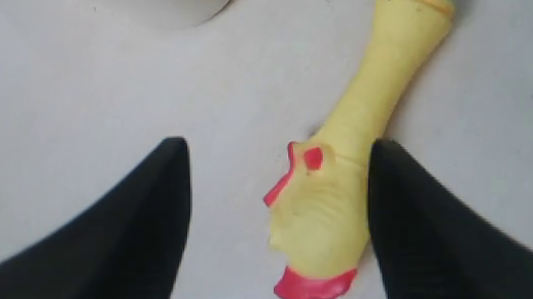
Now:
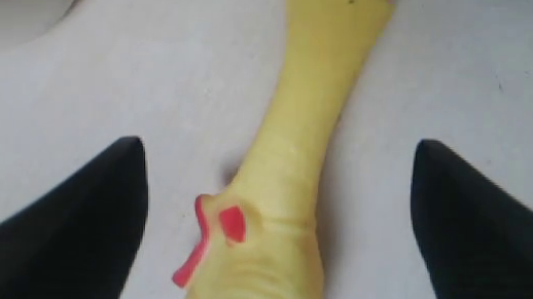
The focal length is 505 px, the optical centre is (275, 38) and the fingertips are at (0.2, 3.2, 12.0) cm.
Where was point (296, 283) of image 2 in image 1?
[352, 200]
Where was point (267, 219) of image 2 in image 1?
[338, 156]
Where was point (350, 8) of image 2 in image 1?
[417, 15]
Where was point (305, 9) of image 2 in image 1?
[384, 14]
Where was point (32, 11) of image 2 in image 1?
[203, 3]
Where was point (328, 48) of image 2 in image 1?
[398, 42]
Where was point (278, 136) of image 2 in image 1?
[354, 98]
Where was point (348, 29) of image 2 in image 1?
[414, 30]
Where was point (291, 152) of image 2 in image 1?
[362, 110]
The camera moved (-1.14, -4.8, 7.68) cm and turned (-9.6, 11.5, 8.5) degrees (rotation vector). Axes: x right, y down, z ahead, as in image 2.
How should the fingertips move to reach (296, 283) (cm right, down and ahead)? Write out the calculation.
Same point in image 1: (352, 200)
Lens distortion: small
Without the rotation = (352, 200) rotated by (9.6, -11.5, -8.5) degrees = (265, 104)
Shift in y = 104 - 283 = -179 px
Pixels from centre = 104 - 38 = 66 px
Depth = (focal length · move down - pixels from centre · move ahead) / shift = (505 · (-4.8) - 66 · 7.68) / (-179) = (-2424 - 506.88) / (-179) = -2930.88 / (-179) = 16.4 cm
Right of the camera = (x - centre x) · depth / focal length = (296 - 275) · 16.4 / 505 = 0.7 cm
Down from the camera = (y - centre y) · depth / focal length = (283 - 38) · 16.4 / 505 = 8.0 cm
Offset = (right, down, depth) - fingertips = (0.7, 8.0, 16.4) - (0.2, 3.2, 12.0) = (0.5, 4.8, 4.4) cm
Between the fingers? no
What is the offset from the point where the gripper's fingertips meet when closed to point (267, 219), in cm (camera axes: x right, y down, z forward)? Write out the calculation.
Same point in image 1: (338, 156)
Lens distortion: small
Without the rotation = (338, 156) rotated by (9.6, -11.5, -8.5) degrees = (246, 66)
Shift in y = 66 - 219 = -153 px
Pixels from centre = 66 - 38 = 28 px
Depth = (focal length · move down - pixels from centre · move ahead) / shift = (505 · (-4.8) - 28 · 7.68) / (-153) = (-2424 - 215.04) / (-153) = -2639.04 / (-153) = 17.2 cm
Right of the camera = (x - centre x) · depth / focal length = (267 - 275) · 17.2 / 505 = -0.3 cm
Down from the camera = (y - centre y) · depth / focal length = (219 - 38) · 17.2 / 505 = 6.2 cm
Offset = (right, down, depth) - fingertips = (-0.3, 6.2, 17.2) - (0.2, 3.2, 12.0) = (-0.5, 3.0, 5.2) cm
Between the fingers? no
